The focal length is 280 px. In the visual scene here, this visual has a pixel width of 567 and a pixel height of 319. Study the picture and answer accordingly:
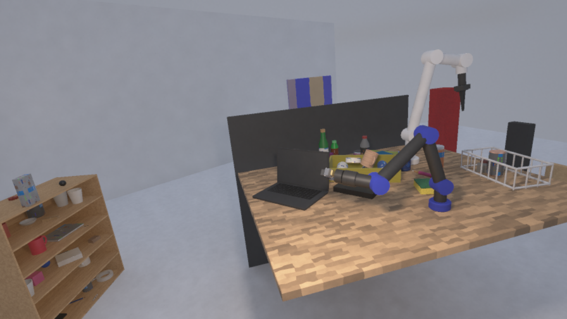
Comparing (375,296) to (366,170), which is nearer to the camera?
(366,170)

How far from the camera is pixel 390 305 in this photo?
5.653 feet

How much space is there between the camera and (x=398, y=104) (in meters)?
2.181

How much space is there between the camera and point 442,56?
152.5 centimetres

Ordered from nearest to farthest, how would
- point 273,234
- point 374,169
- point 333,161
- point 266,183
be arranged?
point 273,234 < point 374,169 < point 266,183 < point 333,161

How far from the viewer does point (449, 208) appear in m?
1.106

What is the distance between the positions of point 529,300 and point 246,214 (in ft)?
5.978

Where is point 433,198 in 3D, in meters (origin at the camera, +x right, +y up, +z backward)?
(0.605, -0.157, -1.137)

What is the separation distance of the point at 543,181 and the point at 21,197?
262.7 centimetres

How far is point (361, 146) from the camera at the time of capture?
1.767 m

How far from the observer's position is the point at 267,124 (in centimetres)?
195.5

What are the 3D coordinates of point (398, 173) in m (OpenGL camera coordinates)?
(0.578, -0.072, -1.421)

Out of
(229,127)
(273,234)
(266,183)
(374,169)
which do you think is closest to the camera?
(273,234)

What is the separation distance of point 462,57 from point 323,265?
1.428 metres

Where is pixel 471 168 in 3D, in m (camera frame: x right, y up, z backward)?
(1.019, -0.046, -1.535)

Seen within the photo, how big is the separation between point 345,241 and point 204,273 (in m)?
1.576

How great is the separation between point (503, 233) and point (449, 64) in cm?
103.3

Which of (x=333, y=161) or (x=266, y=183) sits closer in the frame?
(x=266, y=183)

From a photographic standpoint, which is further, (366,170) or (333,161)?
(333,161)

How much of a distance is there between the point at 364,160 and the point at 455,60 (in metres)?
0.762

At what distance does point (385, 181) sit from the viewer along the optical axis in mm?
942

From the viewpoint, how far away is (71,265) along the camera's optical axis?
1.853m

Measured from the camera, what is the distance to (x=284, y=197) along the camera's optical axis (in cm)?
136.2
